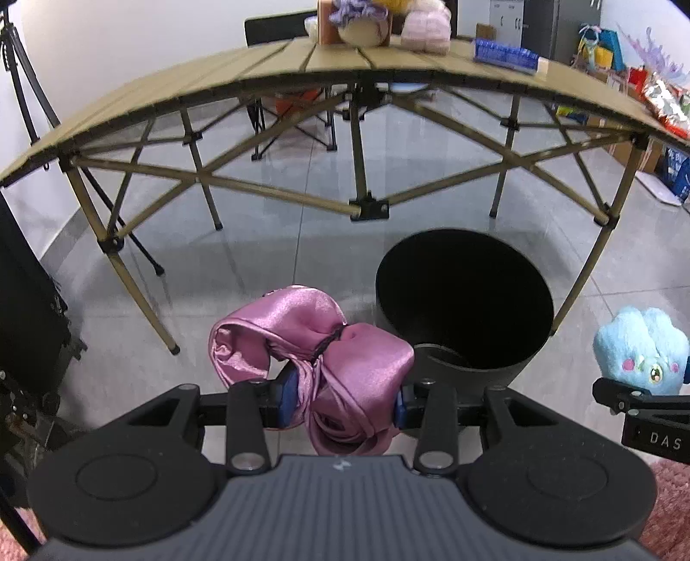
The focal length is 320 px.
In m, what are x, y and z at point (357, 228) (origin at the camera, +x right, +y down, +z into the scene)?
(0.036, -0.163, 0.862)

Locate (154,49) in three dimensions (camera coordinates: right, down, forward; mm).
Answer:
(-1158, -1453, 1290)

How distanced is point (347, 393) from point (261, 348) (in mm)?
48

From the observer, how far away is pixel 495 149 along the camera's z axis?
31.0 cm

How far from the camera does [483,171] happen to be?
1.151ft

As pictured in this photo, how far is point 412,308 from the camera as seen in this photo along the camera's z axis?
0.492 metres

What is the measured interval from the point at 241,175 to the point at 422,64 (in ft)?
3.377

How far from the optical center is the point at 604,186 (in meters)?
1.059

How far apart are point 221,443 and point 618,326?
1.904 ft

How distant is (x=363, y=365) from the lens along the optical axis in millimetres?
109

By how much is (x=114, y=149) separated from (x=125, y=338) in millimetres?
465

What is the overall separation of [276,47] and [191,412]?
23.04 inches

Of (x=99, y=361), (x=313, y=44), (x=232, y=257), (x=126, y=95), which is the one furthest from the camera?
(x=232, y=257)

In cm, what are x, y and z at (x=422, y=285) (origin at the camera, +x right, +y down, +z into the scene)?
(11.5, -0.3, 46.6)

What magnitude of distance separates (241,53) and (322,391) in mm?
605

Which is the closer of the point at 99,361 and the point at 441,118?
the point at 441,118

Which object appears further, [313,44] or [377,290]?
[313,44]

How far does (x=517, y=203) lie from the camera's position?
930 millimetres

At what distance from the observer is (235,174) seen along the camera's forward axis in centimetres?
113.1

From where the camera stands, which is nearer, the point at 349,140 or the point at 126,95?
the point at 126,95

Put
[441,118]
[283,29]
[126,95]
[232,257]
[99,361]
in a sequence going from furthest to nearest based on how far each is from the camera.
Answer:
[283,29], [232,257], [99,361], [126,95], [441,118]

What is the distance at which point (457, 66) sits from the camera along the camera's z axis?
9.27 inches

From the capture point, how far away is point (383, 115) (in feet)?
4.942
